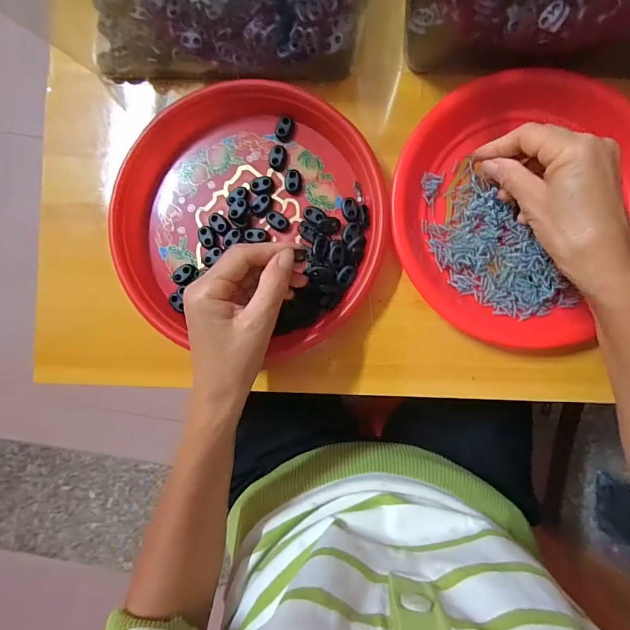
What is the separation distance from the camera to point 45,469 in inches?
37.76

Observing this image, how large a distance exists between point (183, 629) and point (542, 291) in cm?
39.0

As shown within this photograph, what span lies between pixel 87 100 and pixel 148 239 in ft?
0.661

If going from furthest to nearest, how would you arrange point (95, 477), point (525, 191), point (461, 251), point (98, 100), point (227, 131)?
point (95, 477)
point (98, 100)
point (227, 131)
point (461, 251)
point (525, 191)

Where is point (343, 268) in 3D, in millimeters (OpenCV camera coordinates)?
(25, -42, 339)

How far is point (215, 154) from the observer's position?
36.4 centimetres

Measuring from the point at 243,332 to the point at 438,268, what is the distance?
183 millimetres

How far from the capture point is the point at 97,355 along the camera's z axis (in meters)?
0.471

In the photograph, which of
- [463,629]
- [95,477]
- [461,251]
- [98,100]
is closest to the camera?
[463,629]

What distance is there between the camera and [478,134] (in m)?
0.336

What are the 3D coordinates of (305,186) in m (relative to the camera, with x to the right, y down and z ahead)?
(-0.009, -0.120, 0.354)

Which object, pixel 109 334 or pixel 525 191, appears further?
pixel 109 334

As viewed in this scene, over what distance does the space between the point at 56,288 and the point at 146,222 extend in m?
0.135

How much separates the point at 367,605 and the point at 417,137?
1.120 feet

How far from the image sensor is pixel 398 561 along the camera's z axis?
278mm

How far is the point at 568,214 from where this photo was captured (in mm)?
238

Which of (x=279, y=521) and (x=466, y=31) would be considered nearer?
(x=466, y=31)

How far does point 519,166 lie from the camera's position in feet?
0.910

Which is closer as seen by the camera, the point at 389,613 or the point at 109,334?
the point at 389,613

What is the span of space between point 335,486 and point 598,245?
0.287 metres

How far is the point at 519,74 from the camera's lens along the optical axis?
1.039ft

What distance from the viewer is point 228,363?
0.853 feet

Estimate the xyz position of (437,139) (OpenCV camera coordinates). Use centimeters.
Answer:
(10.9, -15.6, 33.1)
